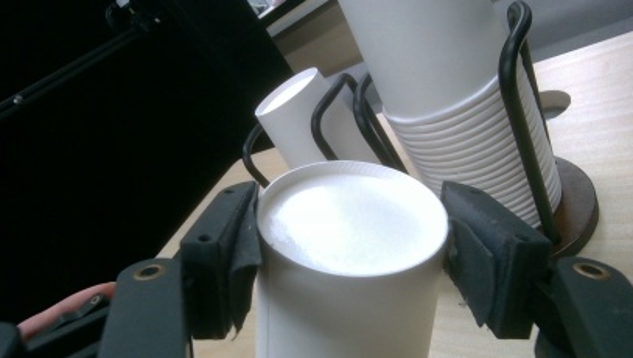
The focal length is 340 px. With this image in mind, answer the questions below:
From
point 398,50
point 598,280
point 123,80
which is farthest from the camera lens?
point 123,80

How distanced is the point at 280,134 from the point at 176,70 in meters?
1.335

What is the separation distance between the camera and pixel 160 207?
1.290 metres

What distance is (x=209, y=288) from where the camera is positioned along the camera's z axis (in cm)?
6.8

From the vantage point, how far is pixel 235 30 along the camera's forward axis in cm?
133.3

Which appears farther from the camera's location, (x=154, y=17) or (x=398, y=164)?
(x=154, y=17)

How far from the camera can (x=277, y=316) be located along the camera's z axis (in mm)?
84

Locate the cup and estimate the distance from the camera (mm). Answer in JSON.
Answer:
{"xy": [350, 259], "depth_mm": 78}

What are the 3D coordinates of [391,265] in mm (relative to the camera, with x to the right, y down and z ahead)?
(17, 19, 75)

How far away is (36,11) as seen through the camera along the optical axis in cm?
108.6

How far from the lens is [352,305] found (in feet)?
0.245

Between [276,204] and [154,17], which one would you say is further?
[154,17]

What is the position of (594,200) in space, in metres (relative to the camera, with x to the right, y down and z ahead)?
(0.162, 0.012, 0.194)

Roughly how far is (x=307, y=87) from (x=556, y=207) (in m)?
0.169

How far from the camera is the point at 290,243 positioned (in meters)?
0.081

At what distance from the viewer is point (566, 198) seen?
0.671ft

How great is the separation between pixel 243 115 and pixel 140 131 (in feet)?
1.454

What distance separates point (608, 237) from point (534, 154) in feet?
0.259
